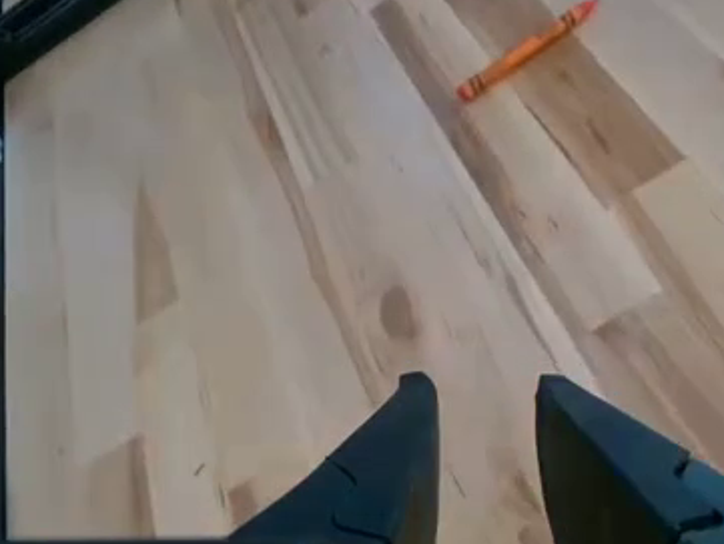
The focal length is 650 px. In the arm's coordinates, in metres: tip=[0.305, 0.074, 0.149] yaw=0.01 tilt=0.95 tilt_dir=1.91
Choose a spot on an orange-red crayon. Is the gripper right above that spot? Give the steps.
Orange-red crayon: pixel (526, 51)
Spot straight below the gripper: (640, 539)
Offset right in the picture ≈ -0.022 m
Offset up in the picture ≈ 0.252 m
Picture right, in the arm's axes = (cos(yaw), sin(yaw)) = (cos(0.01), sin(0.01)) = (1.000, 0.010)
Picture up, in the arm's axes = (-sin(yaw), cos(yaw)) = (-0.010, 1.000)
Move = offset right × picture right + offset up × picture up = -0.022 × (1.000, 0.010) + 0.252 × (-0.010, 1.000) = (-0.025, 0.252) m
New position = tip + move = (0.305, 0.074) + (-0.025, 0.252) = (0.280, 0.326) m
Length of the move = √((-0.025)² + 0.252²) = 0.253 m
Lined up (within 0.02 m)? 0.253 ≥ 0.02, so no
